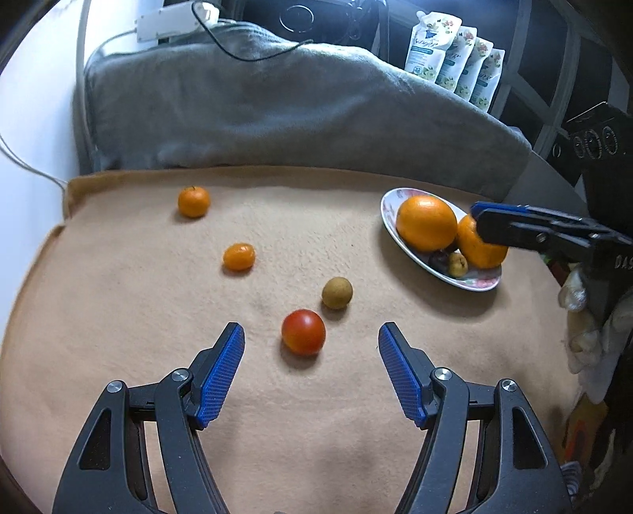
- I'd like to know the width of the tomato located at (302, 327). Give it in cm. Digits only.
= 3.0
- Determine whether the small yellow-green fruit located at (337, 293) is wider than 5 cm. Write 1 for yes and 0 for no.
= 0
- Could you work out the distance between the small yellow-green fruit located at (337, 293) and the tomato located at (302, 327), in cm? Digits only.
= 4.6
